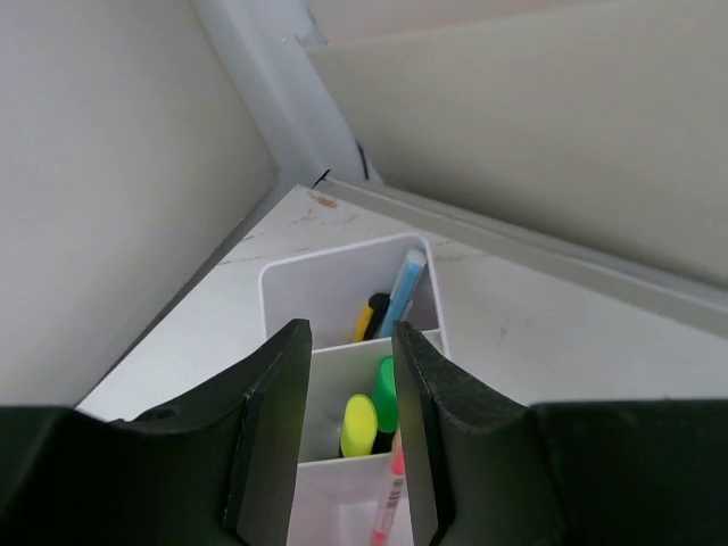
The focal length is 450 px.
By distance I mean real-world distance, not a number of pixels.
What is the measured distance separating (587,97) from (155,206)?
42.7 cm

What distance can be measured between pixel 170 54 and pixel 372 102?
0.21 meters

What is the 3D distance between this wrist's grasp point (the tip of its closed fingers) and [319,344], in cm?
15.8

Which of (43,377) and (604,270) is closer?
(604,270)

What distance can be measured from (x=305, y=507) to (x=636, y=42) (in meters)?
0.33

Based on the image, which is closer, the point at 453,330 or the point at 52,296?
the point at 453,330

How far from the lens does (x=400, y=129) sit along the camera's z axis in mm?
455

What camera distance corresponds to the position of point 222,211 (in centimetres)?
55.9

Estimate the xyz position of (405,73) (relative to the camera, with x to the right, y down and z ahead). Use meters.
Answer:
(0.033, -0.176, 0.379)

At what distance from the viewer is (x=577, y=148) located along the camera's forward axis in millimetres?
310

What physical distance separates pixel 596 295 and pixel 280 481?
30.4 cm

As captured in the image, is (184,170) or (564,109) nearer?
(564,109)

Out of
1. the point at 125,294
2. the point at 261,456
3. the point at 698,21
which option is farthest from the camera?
the point at 125,294

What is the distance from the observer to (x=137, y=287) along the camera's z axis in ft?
1.63

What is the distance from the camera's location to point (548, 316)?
1.097 feet

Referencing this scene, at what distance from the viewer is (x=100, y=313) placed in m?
0.47

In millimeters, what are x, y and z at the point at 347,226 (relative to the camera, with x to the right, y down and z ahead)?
(-20, -53, 454)

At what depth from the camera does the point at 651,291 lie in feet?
1.09

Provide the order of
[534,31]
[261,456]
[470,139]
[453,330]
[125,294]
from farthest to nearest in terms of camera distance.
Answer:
[125,294] > [470,139] > [453,330] > [534,31] > [261,456]

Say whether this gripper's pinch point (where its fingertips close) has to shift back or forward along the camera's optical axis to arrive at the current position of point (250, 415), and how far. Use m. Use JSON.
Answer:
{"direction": "back", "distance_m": 0.074}

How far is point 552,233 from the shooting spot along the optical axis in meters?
0.40

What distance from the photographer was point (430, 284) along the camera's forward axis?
0.759ft

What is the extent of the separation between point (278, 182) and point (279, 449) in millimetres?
558

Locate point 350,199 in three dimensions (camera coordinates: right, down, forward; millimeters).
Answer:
(-18, -88, 494)

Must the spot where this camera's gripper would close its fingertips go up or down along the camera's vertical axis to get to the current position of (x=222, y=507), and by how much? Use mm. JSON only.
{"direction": "down", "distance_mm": 17}

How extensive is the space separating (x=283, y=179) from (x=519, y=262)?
0.37 m

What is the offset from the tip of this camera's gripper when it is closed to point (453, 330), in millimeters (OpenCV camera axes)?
(73, 24, 200)
